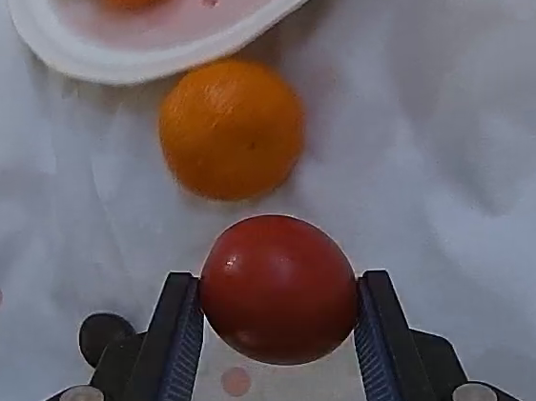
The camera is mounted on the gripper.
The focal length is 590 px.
please estimate depth for the loose mandarin
Measure in meters.
=> 0.172 meters.
Looking at the loose mandarin, how wide is it (meters)?
=> 0.045 meters.
please estimate depth for the red tomato
Measure in meters.
=> 0.110 meters.
